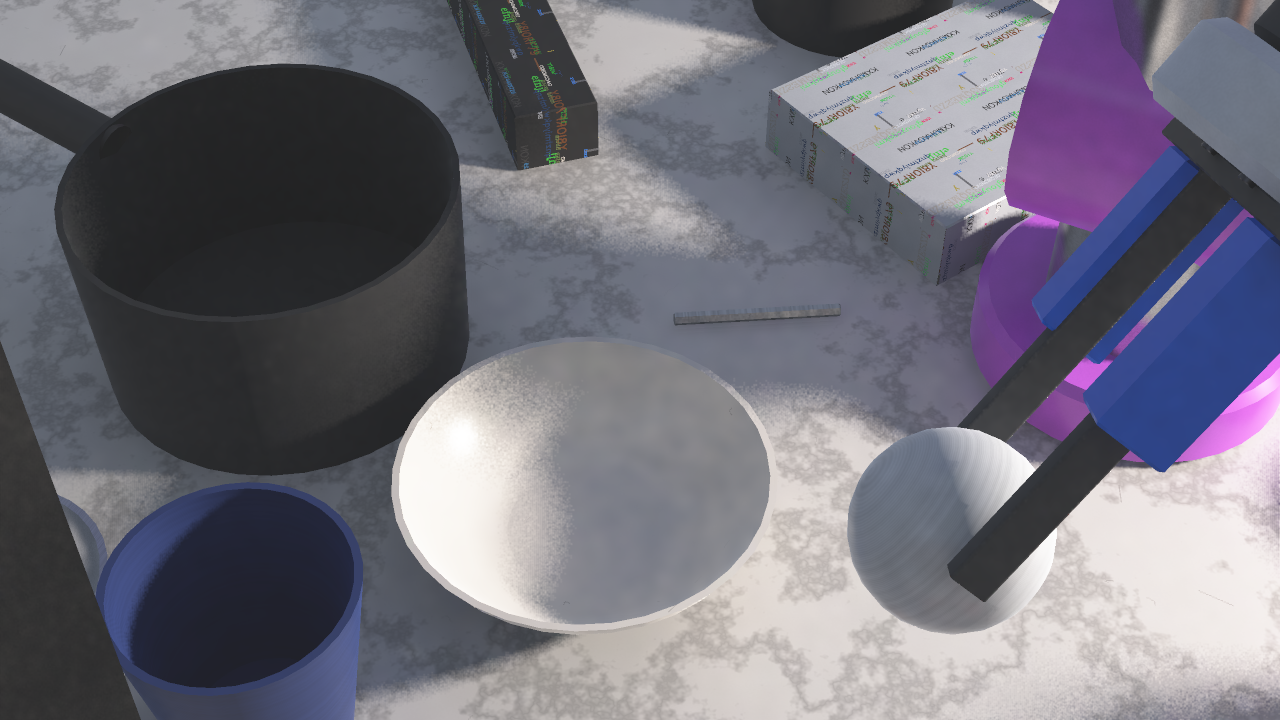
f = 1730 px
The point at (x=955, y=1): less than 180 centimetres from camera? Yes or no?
yes

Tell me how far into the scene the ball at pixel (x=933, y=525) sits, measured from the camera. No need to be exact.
Looks like 44 centimetres.

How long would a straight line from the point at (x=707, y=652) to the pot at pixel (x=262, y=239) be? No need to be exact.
approx 32 centimetres

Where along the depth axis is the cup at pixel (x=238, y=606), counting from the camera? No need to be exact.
65 centimetres from the camera.

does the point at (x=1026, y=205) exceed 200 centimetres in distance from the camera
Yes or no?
no

